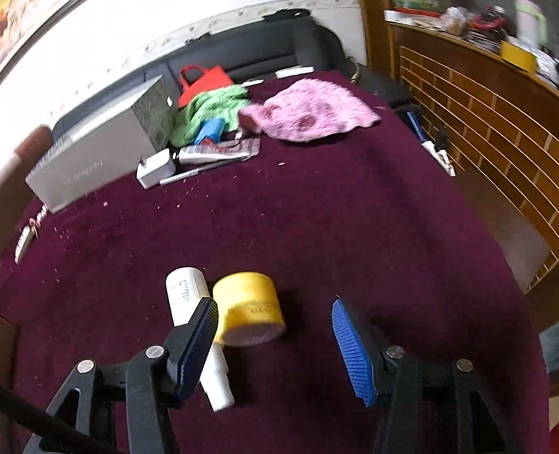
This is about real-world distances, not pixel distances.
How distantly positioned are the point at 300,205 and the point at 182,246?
0.371ft

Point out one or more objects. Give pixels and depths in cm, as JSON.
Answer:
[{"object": "white plastic spray bottle", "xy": [188, 299], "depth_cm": 15.0}, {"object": "yellow tape roll", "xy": [250, 309], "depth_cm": 12.8}]

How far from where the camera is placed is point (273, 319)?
0.423 ft

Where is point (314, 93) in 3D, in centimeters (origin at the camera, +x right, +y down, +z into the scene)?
(4.6, -17.3, 29.0)

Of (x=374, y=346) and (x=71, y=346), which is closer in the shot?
(x=374, y=346)

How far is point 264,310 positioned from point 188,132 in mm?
319

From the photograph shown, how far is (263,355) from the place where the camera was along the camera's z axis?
144mm

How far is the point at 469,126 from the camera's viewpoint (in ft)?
1.872

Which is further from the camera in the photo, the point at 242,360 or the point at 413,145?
the point at 413,145

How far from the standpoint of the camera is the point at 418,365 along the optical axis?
6.3cm

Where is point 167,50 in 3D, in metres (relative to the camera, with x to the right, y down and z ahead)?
(-0.647, -1.057, 1.095)

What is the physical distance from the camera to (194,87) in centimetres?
94.9

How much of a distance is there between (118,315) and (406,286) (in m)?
0.239

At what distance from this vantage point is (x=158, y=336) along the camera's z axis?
6.48 inches

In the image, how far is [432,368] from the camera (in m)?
0.065

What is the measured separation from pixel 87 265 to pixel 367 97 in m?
0.440

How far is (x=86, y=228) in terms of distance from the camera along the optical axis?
28.0cm

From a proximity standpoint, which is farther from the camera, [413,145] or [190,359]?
[413,145]
